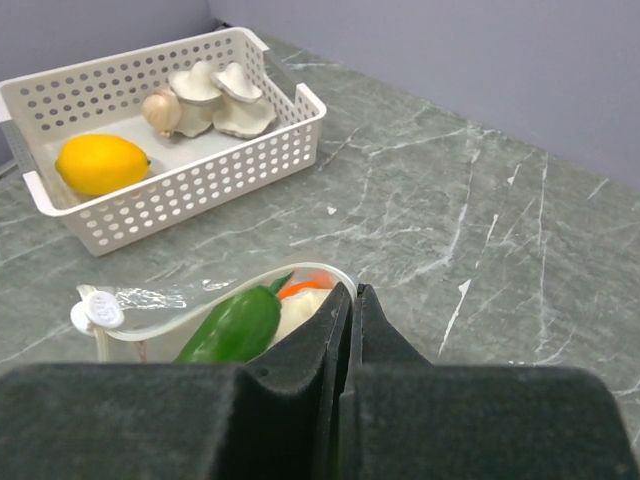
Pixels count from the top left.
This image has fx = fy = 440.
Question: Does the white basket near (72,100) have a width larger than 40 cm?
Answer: No

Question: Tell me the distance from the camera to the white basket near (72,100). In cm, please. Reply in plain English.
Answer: Roughly 50.1 cm.

